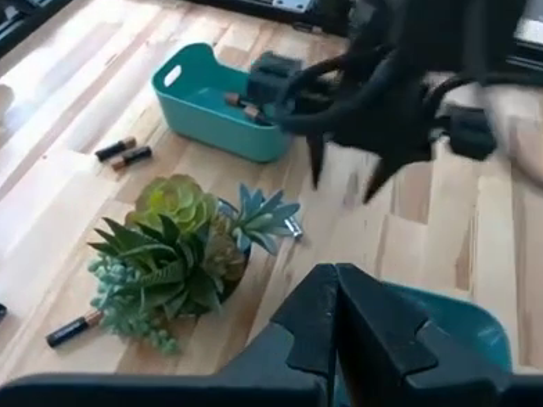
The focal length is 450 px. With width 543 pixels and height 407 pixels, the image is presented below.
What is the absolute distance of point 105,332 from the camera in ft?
1.20

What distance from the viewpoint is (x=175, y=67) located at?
506 millimetres

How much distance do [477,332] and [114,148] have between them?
1.270 feet

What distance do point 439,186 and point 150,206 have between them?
12.21 inches

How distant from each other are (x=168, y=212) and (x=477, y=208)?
32.2 cm

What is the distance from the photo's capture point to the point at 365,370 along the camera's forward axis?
7.8 centimetres

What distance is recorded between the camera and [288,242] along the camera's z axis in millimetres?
428

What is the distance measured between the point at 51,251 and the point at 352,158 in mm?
316

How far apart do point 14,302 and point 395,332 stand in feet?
1.29

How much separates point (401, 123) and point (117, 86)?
1.325 feet

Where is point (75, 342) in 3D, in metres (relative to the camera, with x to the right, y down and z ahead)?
(-0.154, 0.110, 0.362)

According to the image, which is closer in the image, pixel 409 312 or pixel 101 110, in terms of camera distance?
pixel 409 312

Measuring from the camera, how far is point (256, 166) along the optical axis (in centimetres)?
48.6

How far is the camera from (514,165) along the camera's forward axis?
0.51 metres

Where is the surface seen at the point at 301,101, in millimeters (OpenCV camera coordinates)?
(21, -71, 313)

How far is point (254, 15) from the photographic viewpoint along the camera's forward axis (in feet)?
2.21

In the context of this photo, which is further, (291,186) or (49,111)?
(49,111)

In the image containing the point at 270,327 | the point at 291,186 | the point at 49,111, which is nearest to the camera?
the point at 270,327

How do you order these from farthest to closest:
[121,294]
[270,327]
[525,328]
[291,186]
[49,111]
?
1. [49,111]
2. [291,186]
3. [525,328]
4. [121,294]
5. [270,327]

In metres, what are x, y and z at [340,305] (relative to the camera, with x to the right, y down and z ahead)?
(0.013, 0.020, 0.087)

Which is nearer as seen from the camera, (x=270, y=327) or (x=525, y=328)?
(x=270, y=327)

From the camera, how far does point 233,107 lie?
535 mm

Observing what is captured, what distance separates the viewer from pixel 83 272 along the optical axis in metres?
0.40
